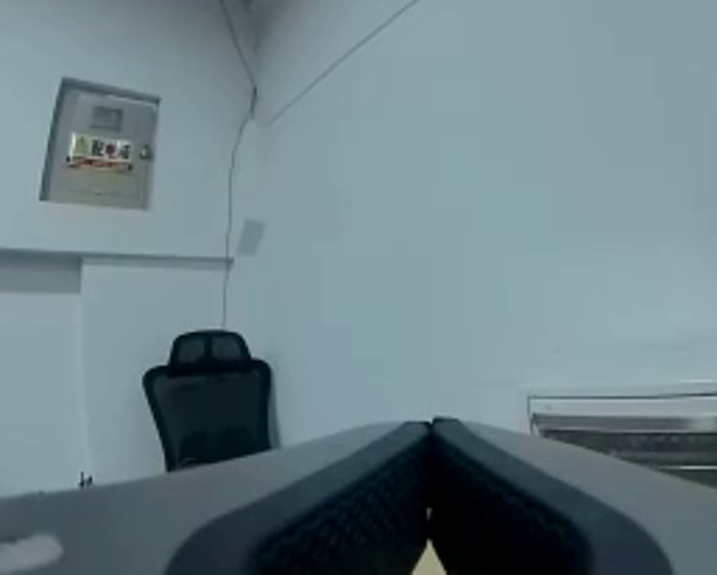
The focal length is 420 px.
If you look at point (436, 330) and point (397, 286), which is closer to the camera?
point (436, 330)

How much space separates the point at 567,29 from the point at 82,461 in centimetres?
220.6

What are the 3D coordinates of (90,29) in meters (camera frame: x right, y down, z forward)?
(-1.283, -1.117, 1.611)

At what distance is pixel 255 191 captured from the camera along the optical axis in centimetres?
198.3

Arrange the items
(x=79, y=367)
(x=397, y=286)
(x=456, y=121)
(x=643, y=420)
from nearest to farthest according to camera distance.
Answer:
(x=643, y=420), (x=456, y=121), (x=397, y=286), (x=79, y=367)

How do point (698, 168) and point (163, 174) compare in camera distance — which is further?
point (163, 174)

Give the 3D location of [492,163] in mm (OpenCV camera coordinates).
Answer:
(318, -297, 945)

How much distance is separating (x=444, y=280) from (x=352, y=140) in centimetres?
62.1

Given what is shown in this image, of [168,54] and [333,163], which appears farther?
[168,54]

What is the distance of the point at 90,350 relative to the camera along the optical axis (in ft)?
5.321

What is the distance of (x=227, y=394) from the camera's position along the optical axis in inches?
68.31

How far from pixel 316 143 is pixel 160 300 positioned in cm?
93.4

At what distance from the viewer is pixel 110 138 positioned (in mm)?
1692

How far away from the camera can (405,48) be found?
3.847 feet

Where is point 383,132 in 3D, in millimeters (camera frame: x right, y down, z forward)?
(70, -484, 1263)

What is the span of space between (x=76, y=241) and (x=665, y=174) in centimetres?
195.0

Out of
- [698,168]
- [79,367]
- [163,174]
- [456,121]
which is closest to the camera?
[698,168]

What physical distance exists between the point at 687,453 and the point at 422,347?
77.9 cm

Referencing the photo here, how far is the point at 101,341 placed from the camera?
164.5 cm

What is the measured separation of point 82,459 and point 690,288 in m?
2.084

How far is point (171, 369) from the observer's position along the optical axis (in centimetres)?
165.9

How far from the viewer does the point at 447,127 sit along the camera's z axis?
1051 mm

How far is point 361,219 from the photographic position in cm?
135.7
